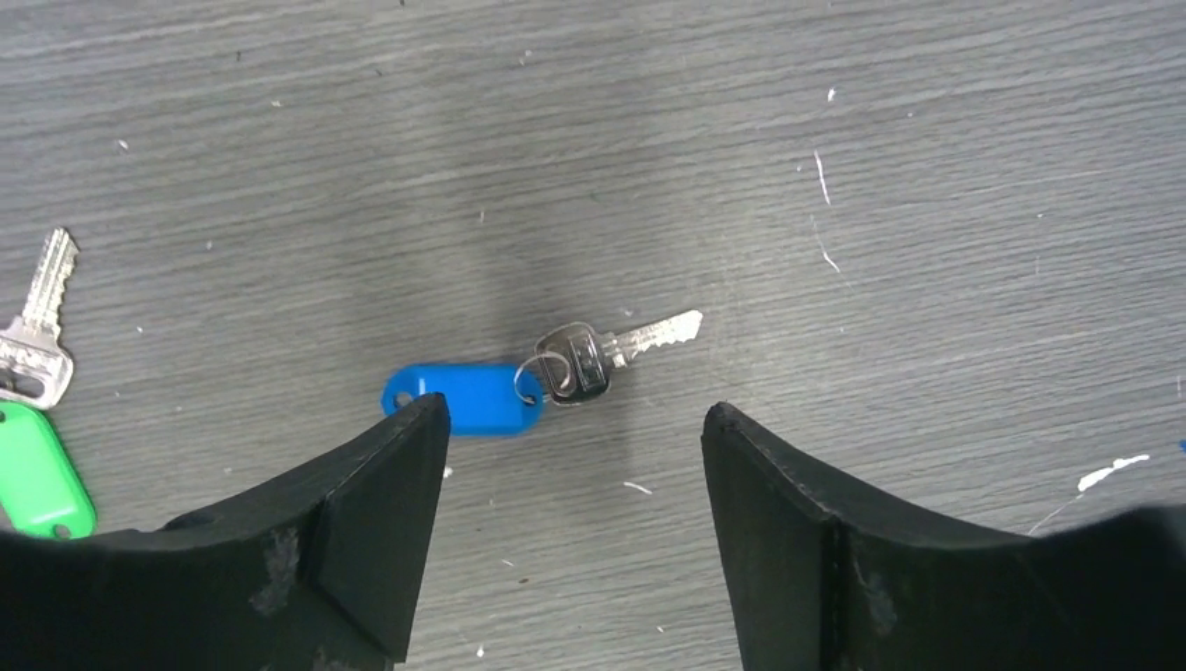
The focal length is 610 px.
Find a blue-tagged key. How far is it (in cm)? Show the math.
Location: (495, 408)
Endpoints: (381, 400), (543, 400)
Span in pixels = 543 - 381 = 162 px
Real span ≈ 4.9 cm
Depth = focal length * real span / span in pixels = 610 * 4.9 / 162 = 18.5 cm
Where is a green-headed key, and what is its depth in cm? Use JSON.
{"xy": [42, 495], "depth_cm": 17.8}
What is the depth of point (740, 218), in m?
0.188
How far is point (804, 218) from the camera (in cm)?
19.0
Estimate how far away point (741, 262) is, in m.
0.190
